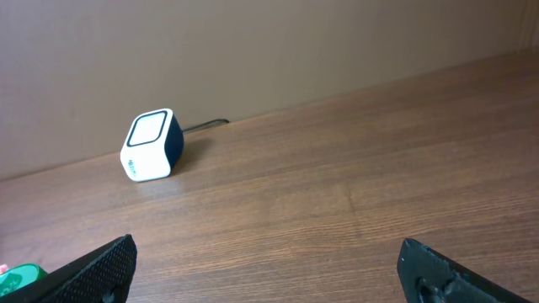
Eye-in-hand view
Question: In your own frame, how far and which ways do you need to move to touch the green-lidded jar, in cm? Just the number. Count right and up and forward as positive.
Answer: -21.5, -12.9, 10.1

